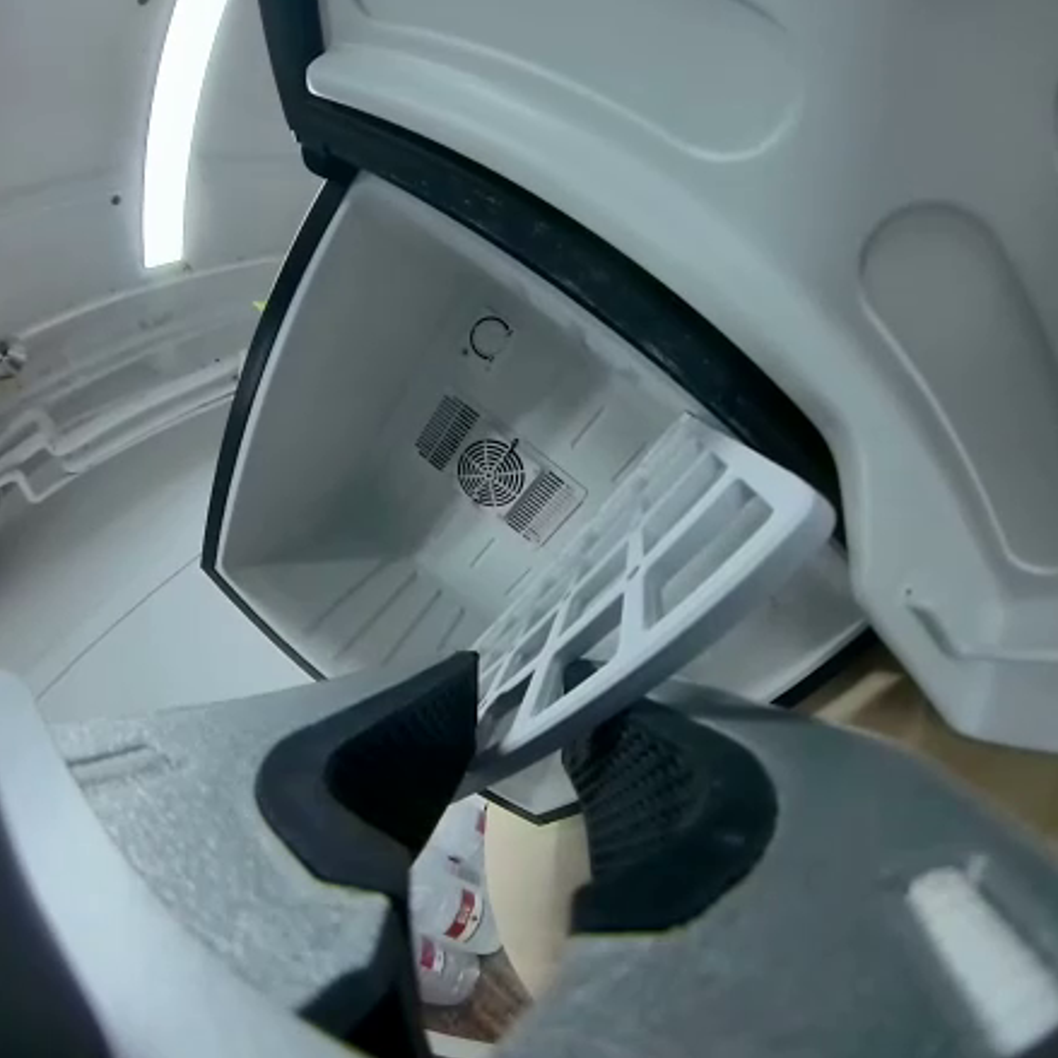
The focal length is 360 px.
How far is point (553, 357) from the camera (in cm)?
36.6
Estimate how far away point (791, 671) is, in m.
0.20
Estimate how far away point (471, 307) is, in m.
0.36
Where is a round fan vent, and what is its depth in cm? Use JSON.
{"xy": [488, 468], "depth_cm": 41.5}
